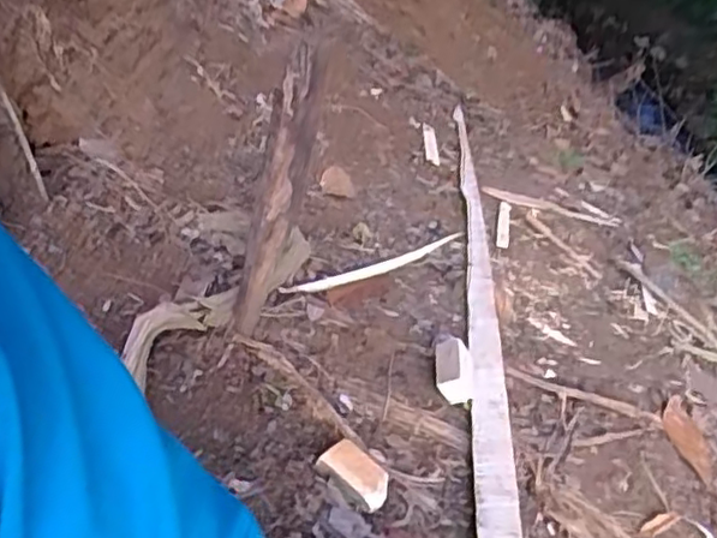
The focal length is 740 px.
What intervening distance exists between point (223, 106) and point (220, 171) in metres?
0.266

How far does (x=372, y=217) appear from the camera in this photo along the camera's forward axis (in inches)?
55.77

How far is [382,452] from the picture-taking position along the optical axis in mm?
916

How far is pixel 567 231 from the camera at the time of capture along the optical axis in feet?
5.485

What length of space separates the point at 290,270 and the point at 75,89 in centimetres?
50.0

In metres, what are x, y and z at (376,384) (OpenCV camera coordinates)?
(0.025, 0.158, 1.001)

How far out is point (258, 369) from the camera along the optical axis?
94.4 cm

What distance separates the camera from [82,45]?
51.83 inches

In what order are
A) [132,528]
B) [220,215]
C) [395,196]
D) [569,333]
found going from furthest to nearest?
[395,196]
[569,333]
[220,215]
[132,528]

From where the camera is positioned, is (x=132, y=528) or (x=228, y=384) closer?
(x=132, y=528)

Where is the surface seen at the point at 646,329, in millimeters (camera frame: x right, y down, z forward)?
(531, 112, 1349)

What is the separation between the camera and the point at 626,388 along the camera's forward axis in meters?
1.150

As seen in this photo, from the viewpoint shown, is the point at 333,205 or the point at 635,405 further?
the point at 333,205

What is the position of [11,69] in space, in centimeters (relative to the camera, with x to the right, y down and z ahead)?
(-50.1, -28.9, 106.8)

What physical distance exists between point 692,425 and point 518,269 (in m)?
0.419

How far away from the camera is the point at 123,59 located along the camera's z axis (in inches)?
55.23

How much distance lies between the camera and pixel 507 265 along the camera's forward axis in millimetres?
1404

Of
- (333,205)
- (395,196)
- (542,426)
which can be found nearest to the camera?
(542,426)

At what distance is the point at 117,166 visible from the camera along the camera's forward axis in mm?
1143

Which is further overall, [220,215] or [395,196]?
[395,196]

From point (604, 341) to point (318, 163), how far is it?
2.263 feet

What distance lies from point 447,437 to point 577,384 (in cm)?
27.4

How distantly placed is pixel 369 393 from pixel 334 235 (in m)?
0.400
